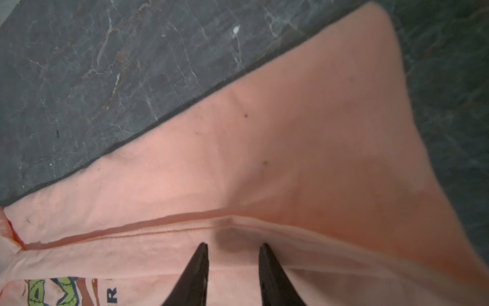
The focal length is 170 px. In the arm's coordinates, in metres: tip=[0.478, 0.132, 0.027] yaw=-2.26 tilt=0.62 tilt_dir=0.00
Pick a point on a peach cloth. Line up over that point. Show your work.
Peach cloth: at (293, 163)
Going straight down, the gripper lands at: (237, 245)
Gap right in the image ≈ 0.031 m
Gap up in the image ≈ 0.045 m
Image right, in the arm's axes = (cos(yaw), sin(yaw)) = (cos(-2.26), sin(-2.26)) = (-0.636, -0.772)
Image up, in the arm's axes = (-sin(yaw), cos(yaw)) = (0.772, -0.636)
Move = gap right × image right + gap up × image up = 0.031 × (-0.636, -0.772) + 0.045 × (0.772, -0.636) = (0.015, -0.053) m
Goal = tip + move = (0.478, 0.132) + (0.015, -0.053) = (0.493, 0.079) m
Length of the move = √(0.015² + (-0.053)²) = 0.055 m
Already lined up (within 0.02 m)? 0.055 ≥ 0.02, so no
